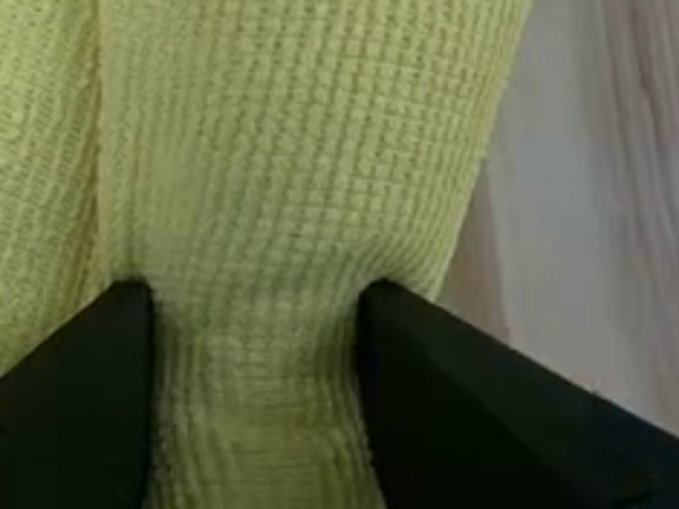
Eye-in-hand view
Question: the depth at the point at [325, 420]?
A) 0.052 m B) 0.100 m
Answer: B)

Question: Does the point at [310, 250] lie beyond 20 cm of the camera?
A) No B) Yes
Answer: A)

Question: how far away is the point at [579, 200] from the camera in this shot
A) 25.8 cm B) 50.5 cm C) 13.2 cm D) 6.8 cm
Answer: C)

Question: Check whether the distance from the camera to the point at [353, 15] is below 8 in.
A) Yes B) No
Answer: A)

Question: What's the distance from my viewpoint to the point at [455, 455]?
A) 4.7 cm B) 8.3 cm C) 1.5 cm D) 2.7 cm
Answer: B)

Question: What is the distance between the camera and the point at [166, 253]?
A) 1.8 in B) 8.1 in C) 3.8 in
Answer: C)

